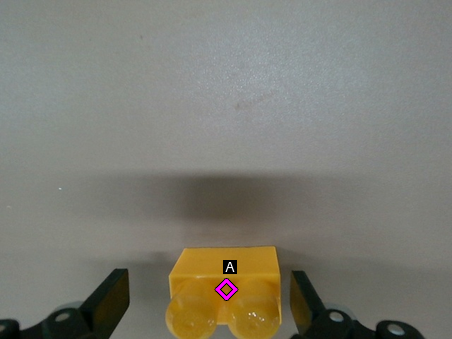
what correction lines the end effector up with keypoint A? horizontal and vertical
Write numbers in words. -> right one centimetre, down zero centimetres
